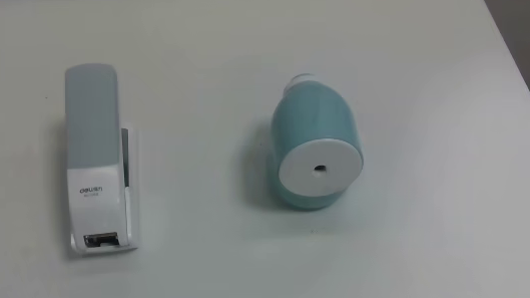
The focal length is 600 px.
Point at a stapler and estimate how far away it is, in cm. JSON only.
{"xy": [96, 156], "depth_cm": 42.0}
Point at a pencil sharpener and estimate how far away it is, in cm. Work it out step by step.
Pixel: (315, 156)
Edges: (315, 76), (315, 210)
Span in pixels = 210 - 76 = 134 px
True span ~ 10.0 cm
Distance = focal length * true span / span in pixels = 600 * 10.0 / 134 = 44.8 cm
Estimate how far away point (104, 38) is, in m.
0.602
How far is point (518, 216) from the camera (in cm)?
46.8
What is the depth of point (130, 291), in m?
0.432
